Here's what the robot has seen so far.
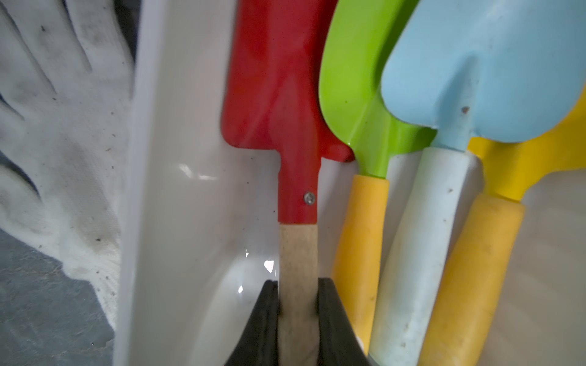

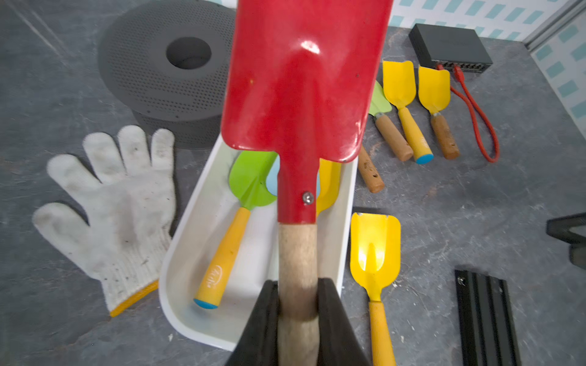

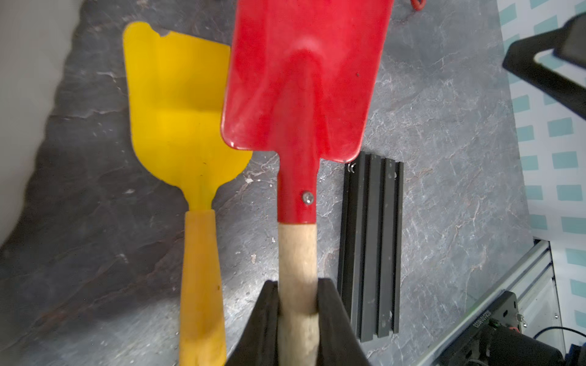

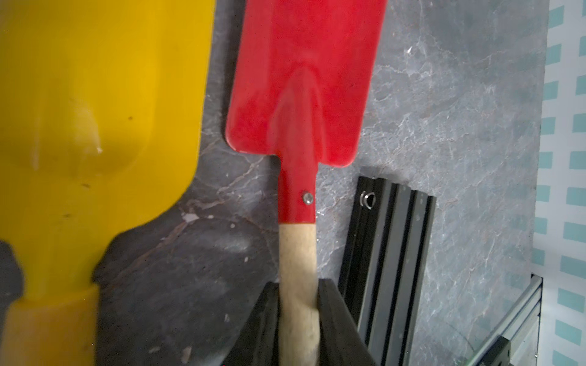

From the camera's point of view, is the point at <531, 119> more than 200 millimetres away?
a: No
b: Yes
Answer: b
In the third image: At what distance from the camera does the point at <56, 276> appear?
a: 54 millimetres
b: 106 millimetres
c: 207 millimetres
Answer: b
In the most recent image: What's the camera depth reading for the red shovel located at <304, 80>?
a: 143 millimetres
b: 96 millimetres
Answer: b
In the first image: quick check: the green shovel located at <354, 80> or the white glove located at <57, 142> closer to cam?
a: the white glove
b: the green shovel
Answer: b
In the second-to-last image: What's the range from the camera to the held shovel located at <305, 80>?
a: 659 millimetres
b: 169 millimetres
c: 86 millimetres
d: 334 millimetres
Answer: c
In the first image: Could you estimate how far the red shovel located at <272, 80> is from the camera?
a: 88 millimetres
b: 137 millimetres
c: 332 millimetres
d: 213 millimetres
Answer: a
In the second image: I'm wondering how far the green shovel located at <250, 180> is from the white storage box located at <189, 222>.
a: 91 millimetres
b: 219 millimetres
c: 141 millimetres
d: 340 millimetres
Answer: a
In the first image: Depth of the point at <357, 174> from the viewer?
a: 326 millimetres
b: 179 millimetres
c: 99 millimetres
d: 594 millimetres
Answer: c
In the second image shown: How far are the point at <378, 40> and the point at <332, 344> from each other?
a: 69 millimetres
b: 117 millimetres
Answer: b
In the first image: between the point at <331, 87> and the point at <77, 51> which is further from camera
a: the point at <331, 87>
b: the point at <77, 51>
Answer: b
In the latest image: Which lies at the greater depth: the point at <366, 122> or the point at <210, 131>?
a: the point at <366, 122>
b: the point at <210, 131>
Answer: a
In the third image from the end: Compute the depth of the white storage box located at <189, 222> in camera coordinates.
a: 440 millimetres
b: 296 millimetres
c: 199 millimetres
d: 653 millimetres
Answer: c
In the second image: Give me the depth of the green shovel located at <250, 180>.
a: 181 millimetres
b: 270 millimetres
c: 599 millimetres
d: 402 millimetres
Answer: b
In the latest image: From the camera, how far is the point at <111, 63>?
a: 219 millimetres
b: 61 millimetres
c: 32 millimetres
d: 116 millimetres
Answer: b
